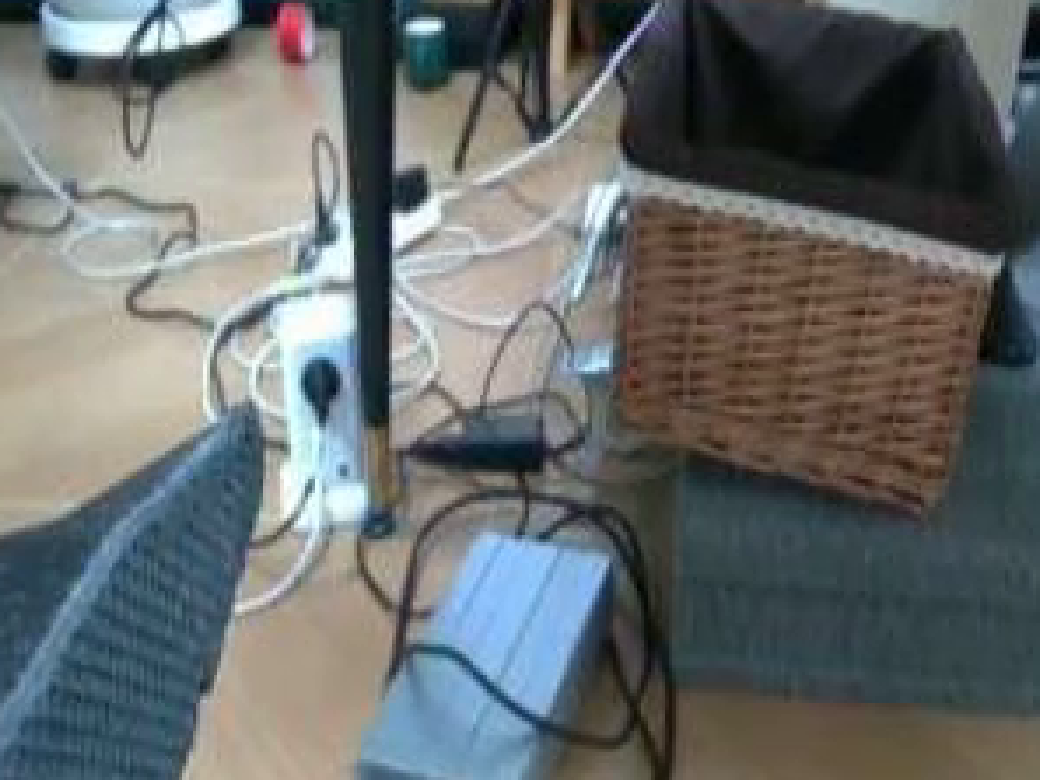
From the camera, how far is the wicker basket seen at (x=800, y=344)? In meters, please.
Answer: In this image, the depth of the wicker basket seen at (x=800, y=344) is roughly 0.933 m.
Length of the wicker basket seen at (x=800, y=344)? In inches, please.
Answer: Tip to tip, the wicker basket seen at (x=800, y=344) measures about 11.3 in.
